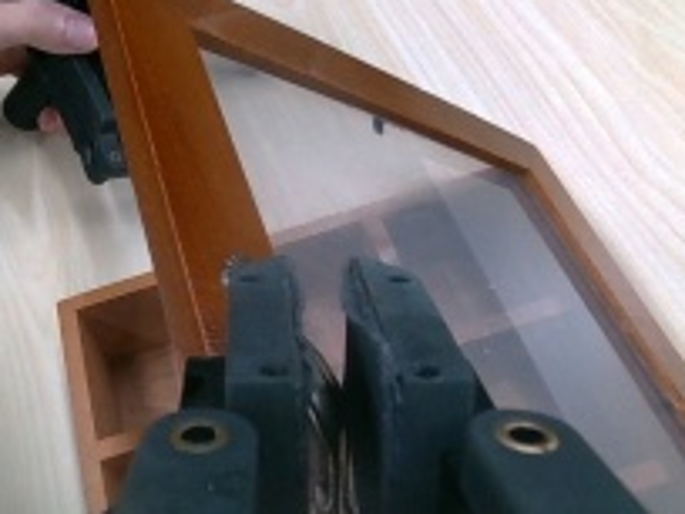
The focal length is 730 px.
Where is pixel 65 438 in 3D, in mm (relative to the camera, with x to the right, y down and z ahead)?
(-119, 78, 300)

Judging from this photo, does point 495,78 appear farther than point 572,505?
Yes

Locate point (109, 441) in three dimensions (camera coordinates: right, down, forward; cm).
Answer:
(-8.1, 6.4, 24.4)

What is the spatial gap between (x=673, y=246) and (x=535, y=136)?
0.283 feet

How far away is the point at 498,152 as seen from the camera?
32.3 cm

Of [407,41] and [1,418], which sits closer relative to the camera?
[1,418]

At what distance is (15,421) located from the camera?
305 mm

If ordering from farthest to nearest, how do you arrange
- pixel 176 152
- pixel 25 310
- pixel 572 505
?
pixel 25 310 > pixel 176 152 > pixel 572 505

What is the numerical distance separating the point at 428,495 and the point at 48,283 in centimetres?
30.4

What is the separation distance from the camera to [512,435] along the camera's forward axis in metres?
0.07

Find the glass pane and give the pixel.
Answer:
(434, 226)

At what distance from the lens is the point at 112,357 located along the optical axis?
0.30 m

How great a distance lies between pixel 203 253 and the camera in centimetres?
14.8

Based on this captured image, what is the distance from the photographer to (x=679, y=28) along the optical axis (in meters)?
0.43

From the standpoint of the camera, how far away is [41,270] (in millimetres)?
348

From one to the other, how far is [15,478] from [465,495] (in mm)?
272

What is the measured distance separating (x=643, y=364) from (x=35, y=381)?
0.25 metres

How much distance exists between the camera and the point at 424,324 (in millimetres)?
89
